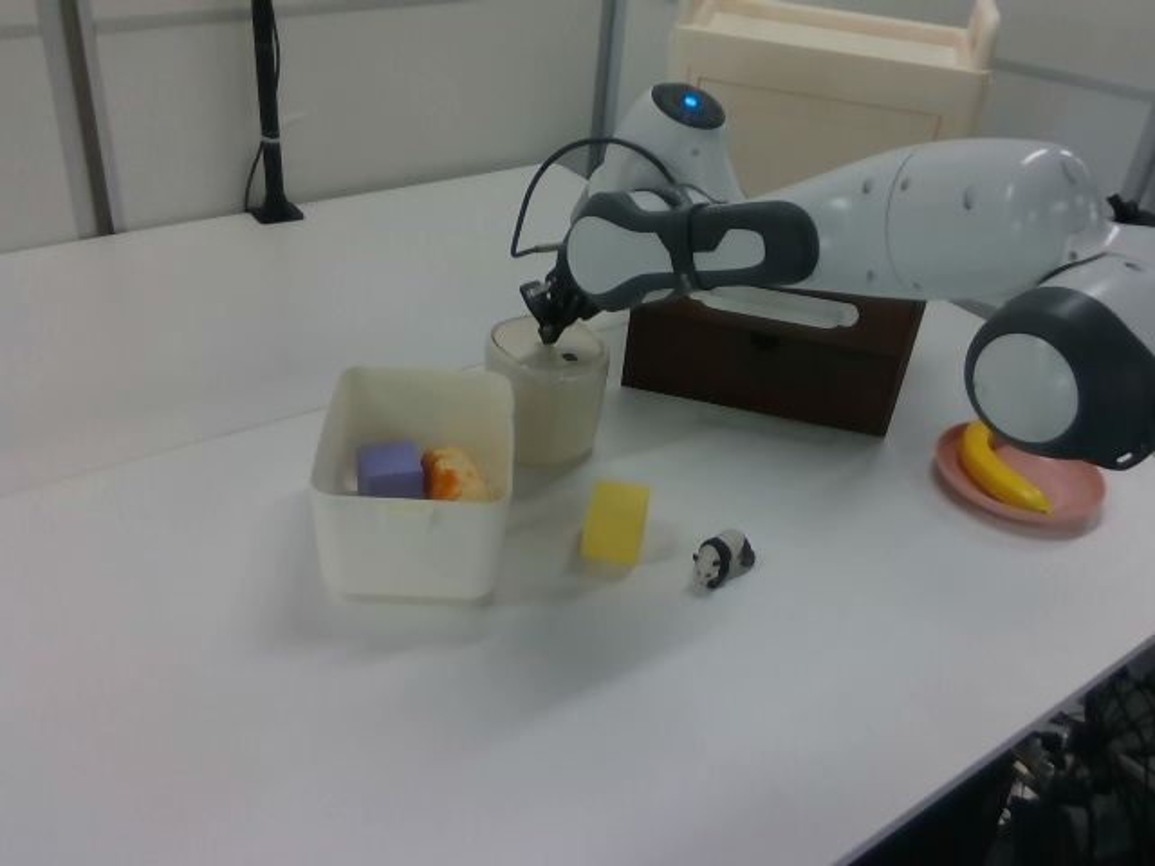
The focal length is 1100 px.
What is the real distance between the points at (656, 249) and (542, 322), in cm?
33.1
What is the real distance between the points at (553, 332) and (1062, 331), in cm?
66.9
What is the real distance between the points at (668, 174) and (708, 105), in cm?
6.7
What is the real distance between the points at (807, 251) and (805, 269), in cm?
1.4
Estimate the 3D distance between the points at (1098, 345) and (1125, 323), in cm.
2.4
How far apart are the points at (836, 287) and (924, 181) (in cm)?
10.3
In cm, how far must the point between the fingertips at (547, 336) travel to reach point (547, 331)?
2.4
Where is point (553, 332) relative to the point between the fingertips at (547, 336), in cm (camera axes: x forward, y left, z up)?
-2.5, -0.7, 0.2
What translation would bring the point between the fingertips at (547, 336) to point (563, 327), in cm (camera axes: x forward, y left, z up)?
-2.6, -1.9, 0.8
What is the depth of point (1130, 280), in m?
0.645
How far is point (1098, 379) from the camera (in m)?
0.610
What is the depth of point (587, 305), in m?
1.176
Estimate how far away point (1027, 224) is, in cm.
67.4
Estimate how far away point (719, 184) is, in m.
0.947
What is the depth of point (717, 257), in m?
0.823
